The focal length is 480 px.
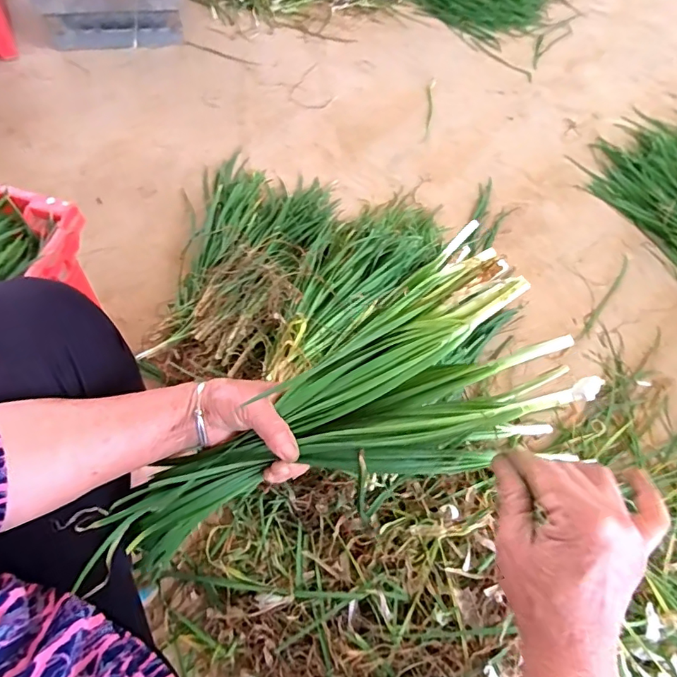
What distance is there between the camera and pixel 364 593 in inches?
27.53

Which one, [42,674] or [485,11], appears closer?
[42,674]

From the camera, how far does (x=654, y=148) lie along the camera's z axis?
1.386m

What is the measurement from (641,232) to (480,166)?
44.6 centimetres

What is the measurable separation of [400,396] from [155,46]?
162.8cm

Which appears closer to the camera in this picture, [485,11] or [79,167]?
[79,167]

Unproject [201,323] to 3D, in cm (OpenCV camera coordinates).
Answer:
(-25.4, -2.9, 89.2)

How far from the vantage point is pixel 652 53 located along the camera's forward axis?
1.750 m

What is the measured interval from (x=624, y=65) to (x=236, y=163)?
142.4 centimetres

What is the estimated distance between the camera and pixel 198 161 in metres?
1.256

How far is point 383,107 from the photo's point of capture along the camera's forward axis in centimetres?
143.9

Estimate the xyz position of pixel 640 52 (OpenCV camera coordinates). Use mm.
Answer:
(1098, -1043, 1750)

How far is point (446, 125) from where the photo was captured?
4.598 ft

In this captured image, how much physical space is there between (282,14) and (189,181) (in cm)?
90.2

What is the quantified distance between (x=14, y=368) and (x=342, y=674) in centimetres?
56.8

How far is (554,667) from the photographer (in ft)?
0.822

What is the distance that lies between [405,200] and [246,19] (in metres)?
0.970

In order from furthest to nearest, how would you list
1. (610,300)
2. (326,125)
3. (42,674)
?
(326,125), (610,300), (42,674)

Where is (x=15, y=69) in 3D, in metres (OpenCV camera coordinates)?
(-0.994, -0.829, 1.479)

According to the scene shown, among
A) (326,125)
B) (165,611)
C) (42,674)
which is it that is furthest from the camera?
(326,125)

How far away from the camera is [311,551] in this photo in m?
0.751

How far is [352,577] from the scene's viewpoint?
0.719 meters

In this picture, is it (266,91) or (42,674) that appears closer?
(42,674)
